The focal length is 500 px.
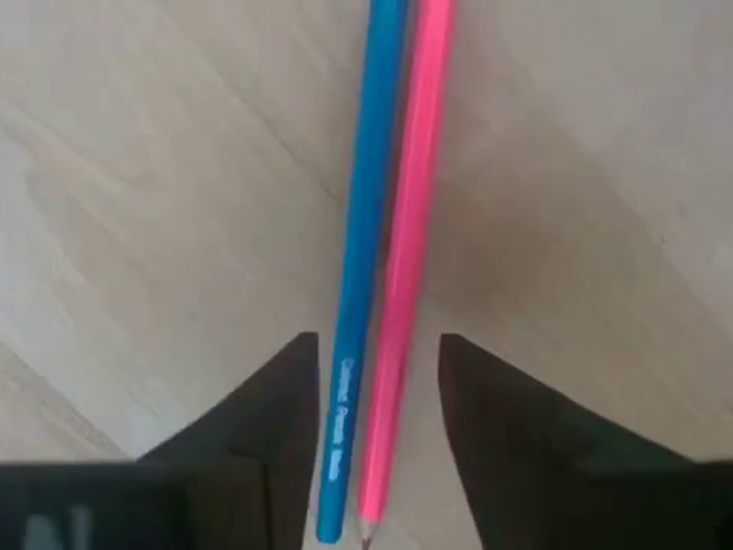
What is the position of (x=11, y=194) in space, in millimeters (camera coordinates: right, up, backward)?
(-85, 19, -115)

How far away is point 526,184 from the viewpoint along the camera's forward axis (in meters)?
0.108

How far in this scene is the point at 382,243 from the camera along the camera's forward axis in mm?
106

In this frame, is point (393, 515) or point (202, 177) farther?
point (393, 515)

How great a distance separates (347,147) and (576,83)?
0.156 ft

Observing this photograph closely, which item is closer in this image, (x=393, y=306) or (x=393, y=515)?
(x=393, y=306)

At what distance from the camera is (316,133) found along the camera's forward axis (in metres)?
0.107

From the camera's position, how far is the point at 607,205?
4.30 inches

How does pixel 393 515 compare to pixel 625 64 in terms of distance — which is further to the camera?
pixel 393 515

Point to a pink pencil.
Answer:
(416, 246)

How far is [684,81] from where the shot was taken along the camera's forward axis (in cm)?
10.1

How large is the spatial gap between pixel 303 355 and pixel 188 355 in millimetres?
51

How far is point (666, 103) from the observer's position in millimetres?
102

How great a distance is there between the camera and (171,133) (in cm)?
10.9

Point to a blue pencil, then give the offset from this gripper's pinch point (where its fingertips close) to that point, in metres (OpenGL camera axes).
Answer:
(362, 246), offset (-0.005, 0.025, 0.009)

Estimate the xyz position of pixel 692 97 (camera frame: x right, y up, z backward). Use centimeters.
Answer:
(6.4, 3.5, -10.2)

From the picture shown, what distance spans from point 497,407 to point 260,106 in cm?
7.6

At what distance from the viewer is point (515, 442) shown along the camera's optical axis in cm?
7.5

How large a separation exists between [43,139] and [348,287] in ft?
0.256
